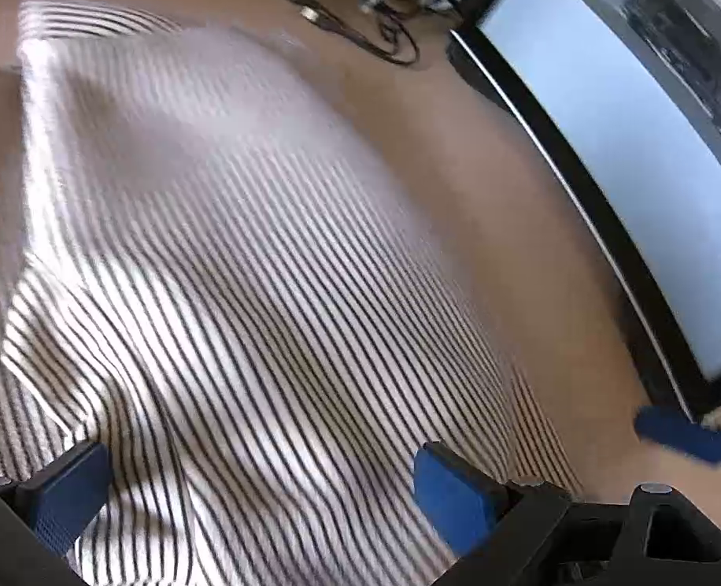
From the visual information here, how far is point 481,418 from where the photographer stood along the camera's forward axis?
19.0cm

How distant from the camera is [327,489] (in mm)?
149

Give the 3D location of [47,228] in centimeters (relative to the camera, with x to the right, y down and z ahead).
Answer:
(-8.8, -1.9, 15.0)

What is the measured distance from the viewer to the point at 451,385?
0.19 metres

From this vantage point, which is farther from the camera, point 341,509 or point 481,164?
point 481,164

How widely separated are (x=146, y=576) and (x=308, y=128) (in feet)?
0.53

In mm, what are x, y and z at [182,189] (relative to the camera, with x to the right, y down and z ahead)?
(-54, -32, 174)

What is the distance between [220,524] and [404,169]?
0.24 metres

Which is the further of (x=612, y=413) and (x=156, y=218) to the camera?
(x=612, y=413)

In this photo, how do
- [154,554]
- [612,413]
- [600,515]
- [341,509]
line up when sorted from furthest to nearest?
[612,413], [341,509], [154,554], [600,515]

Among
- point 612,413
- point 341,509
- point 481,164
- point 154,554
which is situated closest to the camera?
point 154,554

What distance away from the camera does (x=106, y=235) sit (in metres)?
0.15

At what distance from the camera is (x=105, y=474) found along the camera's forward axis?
4.91 inches

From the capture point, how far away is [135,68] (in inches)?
7.29

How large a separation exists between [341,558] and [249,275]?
0.271 ft

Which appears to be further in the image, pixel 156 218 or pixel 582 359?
pixel 582 359

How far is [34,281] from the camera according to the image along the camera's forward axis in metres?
0.15

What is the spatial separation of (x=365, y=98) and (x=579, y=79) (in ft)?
0.53

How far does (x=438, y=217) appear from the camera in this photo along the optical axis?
32.0cm

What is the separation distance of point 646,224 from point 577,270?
0.06 metres

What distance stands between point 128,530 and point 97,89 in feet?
0.46

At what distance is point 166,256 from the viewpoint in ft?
0.52

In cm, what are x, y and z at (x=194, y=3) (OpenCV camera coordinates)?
(-9.5, -17.9, 32.2)
